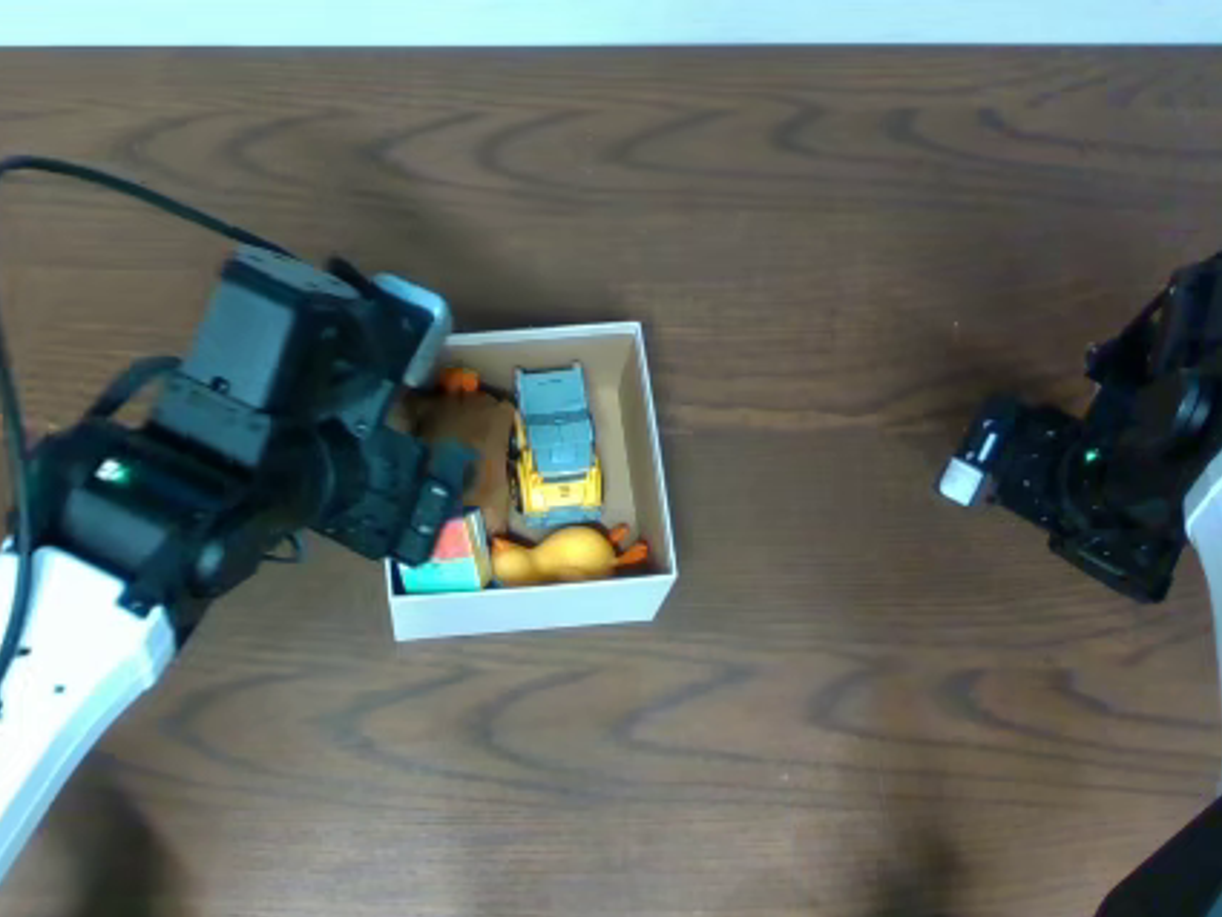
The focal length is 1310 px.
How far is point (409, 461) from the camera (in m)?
0.621
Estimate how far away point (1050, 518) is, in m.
0.727
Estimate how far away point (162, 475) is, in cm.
48.1
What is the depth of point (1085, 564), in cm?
74.1
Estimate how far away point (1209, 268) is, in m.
0.647
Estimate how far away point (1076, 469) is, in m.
0.702
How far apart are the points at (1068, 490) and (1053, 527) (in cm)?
2.8
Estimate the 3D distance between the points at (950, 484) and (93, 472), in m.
0.506
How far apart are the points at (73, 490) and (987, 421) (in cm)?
53.3
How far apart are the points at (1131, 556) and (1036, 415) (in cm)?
9.3
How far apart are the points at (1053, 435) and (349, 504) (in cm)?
40.6
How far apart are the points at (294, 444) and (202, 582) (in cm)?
10.9
